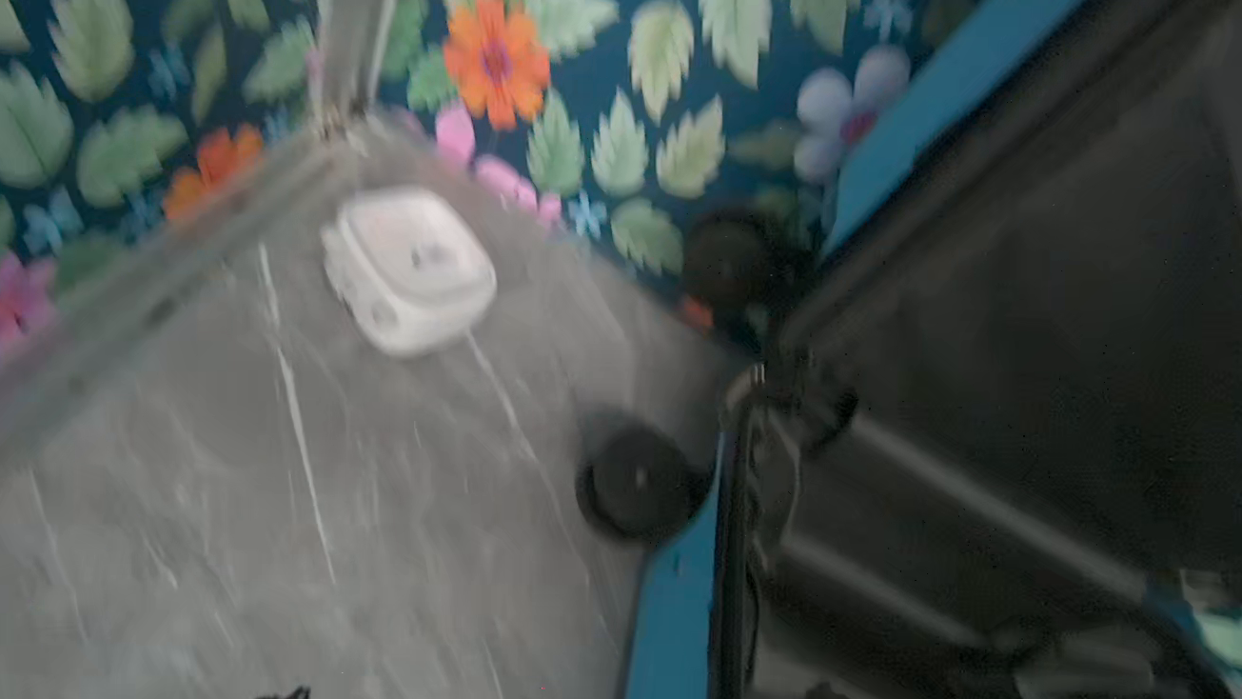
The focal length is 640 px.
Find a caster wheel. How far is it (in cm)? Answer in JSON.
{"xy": [634, 489], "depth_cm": 37.4}
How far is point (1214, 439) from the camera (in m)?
0.334
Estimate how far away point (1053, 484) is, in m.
0.389
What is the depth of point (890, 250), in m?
0.327
